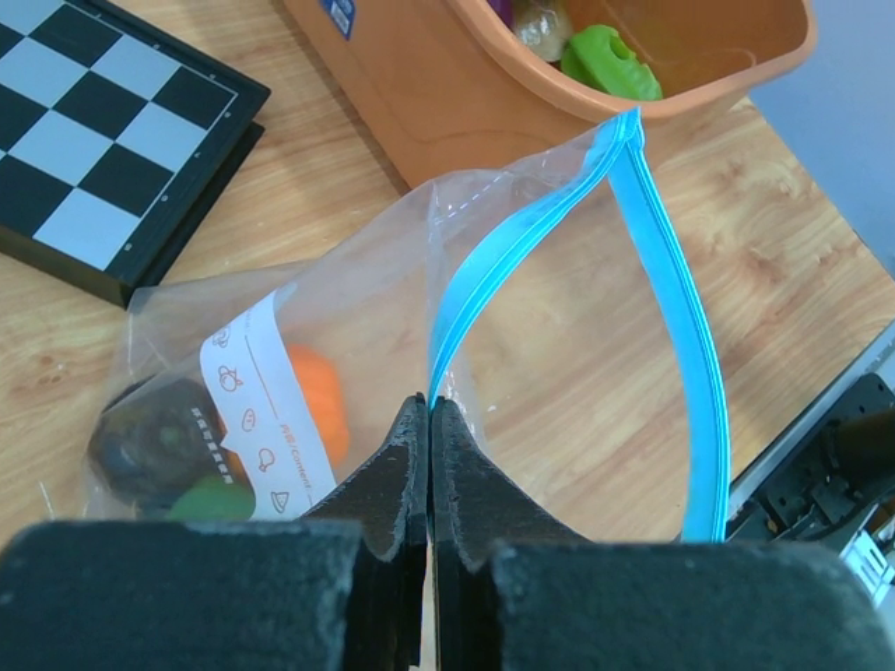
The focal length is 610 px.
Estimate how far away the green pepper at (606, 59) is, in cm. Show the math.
Actual span ≈ 7.4 cm
Opposite edges: (568, 44), (656, 79)
Span in pixels = √((656 − 568)² + (79 − 44)²) = 95 px
Depth = focal length × actual span / span in pixels = 610 × 7.4 / 95 = 47.5 cm
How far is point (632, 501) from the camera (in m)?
0.399
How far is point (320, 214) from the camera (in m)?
0.398
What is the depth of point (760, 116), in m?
0.639
